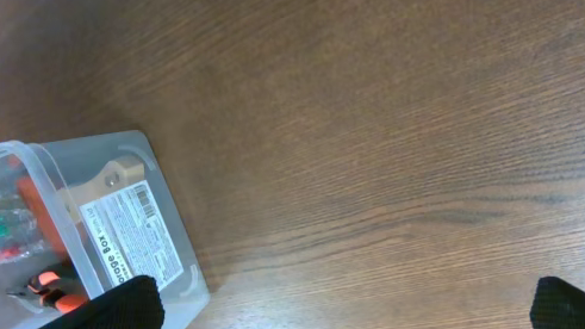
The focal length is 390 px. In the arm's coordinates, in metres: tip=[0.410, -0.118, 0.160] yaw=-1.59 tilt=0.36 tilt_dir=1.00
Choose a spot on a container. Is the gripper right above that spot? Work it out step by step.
Container: pixel (81, 211)
Spot straight below the gripper: (424, 148)
Offset right in the picture: about -0.205 m
Offset up in the picture: about -0.039 m
Picture right, in the arm's axes = (cos(yaw), sin(yaw)) = (cos(-1.59), sin(-1.59)) = (-0.019, -1.000)
Picture up, in the arm's axes = (-sin(yaw), cos(yaw)) = (1.000, -0.019)
Move = offset right * picture right + offset up * picture up = -0.205 * (-0.019, -1.000) + (-0.039) * (1.000, -0.019) = (-0.035, 0.206) m
Goal = tip + move = (0.410, -0.118) + (-0.035, 0.206) = (0.375, 0.088) m
Length of the move = sqrt((-0.035)^2 + 0.206^2) = 0.209 m
Lined up (within 0.02 m)? 0.209 >= 0.02, so no
